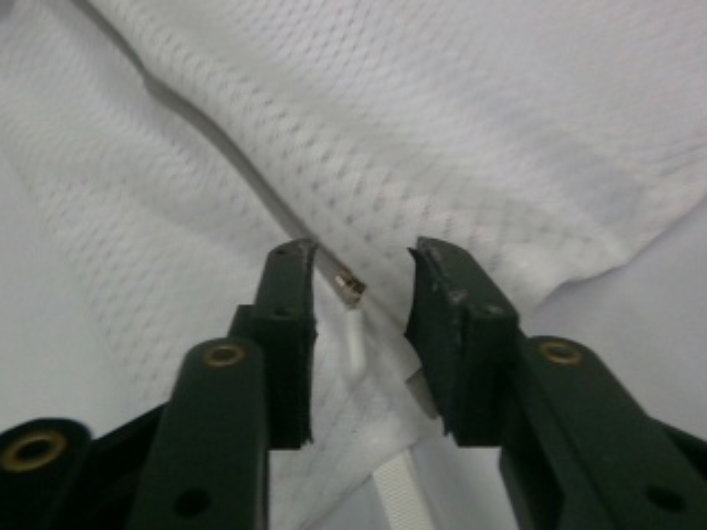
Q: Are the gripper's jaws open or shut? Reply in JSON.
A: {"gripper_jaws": "open"}
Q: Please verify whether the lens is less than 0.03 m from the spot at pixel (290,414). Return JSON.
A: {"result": false}
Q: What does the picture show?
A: Two dark gripper fingers are positioned over a white, textured mesh fabric with a grey zipper on a pale surface.
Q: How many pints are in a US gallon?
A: Eight pints
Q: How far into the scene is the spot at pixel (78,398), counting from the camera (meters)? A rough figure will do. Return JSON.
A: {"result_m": 0.15}
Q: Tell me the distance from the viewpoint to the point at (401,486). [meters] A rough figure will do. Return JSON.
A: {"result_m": 0.12}
